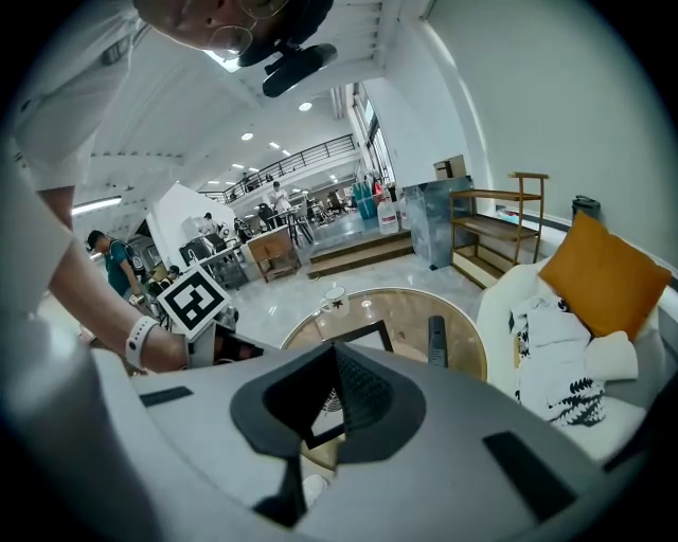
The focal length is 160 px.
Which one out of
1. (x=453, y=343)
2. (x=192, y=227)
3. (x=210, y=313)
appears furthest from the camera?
(x=192, y=227)

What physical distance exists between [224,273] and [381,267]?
3.07 m

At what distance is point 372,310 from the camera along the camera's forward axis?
650 millimetres

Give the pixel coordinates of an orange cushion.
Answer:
[609, 275]

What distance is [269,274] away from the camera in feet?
8.49

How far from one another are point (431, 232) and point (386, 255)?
2.345 feet

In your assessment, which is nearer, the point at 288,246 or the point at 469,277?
the point at 469,277

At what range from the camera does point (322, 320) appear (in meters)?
0.63

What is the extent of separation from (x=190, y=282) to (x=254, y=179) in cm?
647.3

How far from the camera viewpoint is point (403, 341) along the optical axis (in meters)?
0.64

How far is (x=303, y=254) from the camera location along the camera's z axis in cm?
271.2

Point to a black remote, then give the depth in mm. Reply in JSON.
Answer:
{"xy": [435, 339], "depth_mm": 342}

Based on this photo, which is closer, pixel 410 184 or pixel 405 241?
pixel 405 241

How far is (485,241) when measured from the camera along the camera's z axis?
1.14m

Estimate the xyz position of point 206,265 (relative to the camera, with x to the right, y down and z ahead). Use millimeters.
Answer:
(-2557, -38, 2576)

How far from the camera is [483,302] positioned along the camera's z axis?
584 millimetres

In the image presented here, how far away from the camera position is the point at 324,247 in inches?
103.33

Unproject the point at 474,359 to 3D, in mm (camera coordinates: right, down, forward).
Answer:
(327, 223, 285)

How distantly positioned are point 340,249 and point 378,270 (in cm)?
74.7
